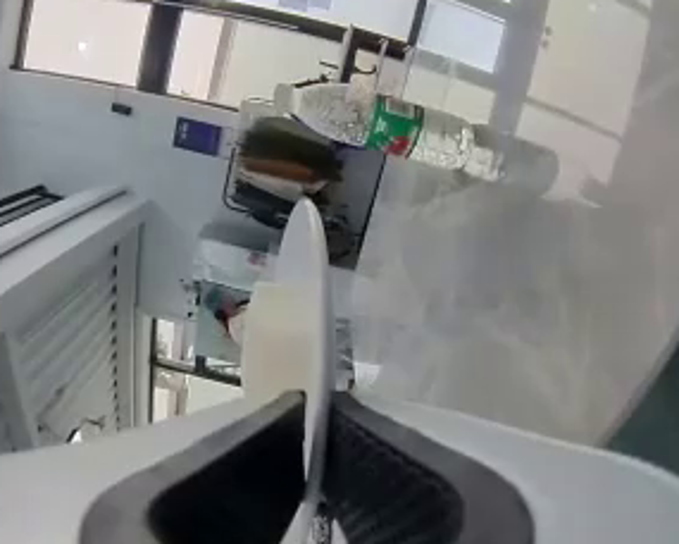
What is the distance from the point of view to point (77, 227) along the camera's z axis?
2535 mm

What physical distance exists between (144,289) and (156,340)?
3.244ft

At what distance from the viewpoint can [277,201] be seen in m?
3.14

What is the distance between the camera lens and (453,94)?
476mm

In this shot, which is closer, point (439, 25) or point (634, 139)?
point (634, 139)

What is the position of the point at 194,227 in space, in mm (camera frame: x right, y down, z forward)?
(-1560, -452, 3649)

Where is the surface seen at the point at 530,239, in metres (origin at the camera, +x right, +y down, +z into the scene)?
(0.159, -0.024, 0.282)

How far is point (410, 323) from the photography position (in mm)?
499

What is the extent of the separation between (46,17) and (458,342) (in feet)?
17.07

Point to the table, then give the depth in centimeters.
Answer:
(630, 96), 18.6 centimeters

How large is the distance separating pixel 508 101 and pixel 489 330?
232 millimetres

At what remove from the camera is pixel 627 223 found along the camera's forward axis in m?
0.19

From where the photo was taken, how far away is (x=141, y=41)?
10.012ft

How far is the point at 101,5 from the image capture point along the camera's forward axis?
281.9 centimetres

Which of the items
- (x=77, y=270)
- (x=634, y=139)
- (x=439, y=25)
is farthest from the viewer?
(x=77, y=270)

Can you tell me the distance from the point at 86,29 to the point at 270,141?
2.68m

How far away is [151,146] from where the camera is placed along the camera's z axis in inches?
128.40

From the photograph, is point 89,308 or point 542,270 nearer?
point 542,270
